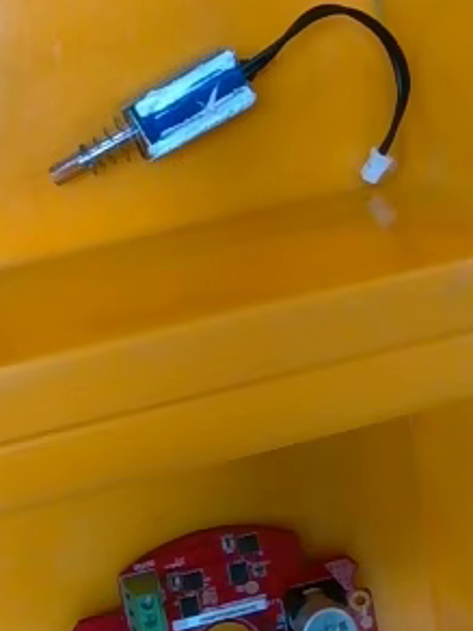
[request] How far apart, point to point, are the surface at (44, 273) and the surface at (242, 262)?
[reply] 52 mm.
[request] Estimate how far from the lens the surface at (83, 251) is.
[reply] 217 mm.
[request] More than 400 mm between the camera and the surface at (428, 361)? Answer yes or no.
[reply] No.
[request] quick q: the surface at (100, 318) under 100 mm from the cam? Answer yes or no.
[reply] No.
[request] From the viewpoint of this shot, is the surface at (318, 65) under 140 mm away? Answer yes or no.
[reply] No.
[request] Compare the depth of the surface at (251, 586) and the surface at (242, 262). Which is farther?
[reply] The surface at (251, 586).
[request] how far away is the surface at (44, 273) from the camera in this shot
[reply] 208 mm.
